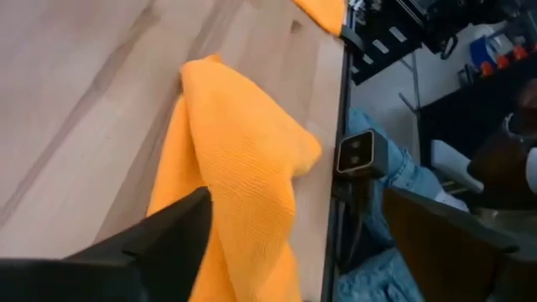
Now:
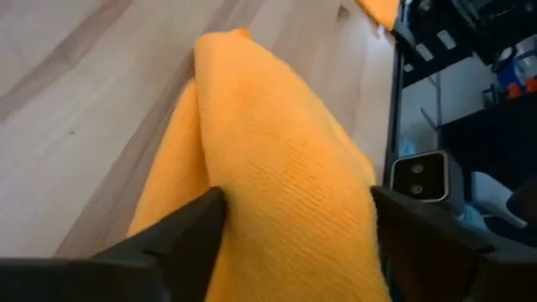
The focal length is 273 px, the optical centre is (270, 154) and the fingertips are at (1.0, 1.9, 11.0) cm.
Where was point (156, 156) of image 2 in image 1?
[162, 151]
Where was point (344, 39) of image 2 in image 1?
[298, 48]
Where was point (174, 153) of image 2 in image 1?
[174, 147]
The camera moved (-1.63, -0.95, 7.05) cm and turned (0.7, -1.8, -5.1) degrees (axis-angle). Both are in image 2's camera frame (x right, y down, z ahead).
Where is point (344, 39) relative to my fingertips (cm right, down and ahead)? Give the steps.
In image 1: (298, 48)
Lens distortion: small
With the camera's turn undone = (298, 48) rotated by (-0.7, 1.8, 5.1) degrees = (316, 55)
Disparity in x = 316 - 344 = -28 px
Pixels from centre = 316 - 270 = 46 px
Depth = (focal length * move right - pixels from centre * move ahead) / disparity = (273 * (-1.63) - 46 * 7.05) / (-28) = (-444.99 - 324.3) / (-28) = -769.29 / (-28) = 27.5 cm
Right of the camera = (x - centre x) * depth / focal length = (344 - 270) * 27.5 / 273 = 7.5 cm
Down from the camera = (y - centre y) * depth / focal length = (39 - 154) * 27.5 / 273 = -11.6 cm
From the fingertips = (right, down, depth) - fingertips = (7.5, -11.6, 27.5) - (1.0, 1.9, 11.0) = (6.5, -13.5, 16.5) cm
Between the fingers? no
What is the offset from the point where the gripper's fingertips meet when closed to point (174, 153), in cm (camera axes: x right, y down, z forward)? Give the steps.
In image 1: (174, 147)
Lens distortion: small, but the parallax is too slight for a reliable depth
Depth by eye: about 12.0 cm
Right of the camera = (x - centre x) * depth / focal length = (174 - 270) * 12.0 / 273 = -4.2 cm
Down from the camera = (y - centre y) * depth / focal length = (153 - 154) * 12.0 / 273 = 0.0 cm
From the fingertips = (right, down, depth) - fingertips = (-4.2, 0.0, 12.0) - (1.0, 1.9, 11.0) = (-5.2, -1.9, 1.0) cm
Between the fingers? no
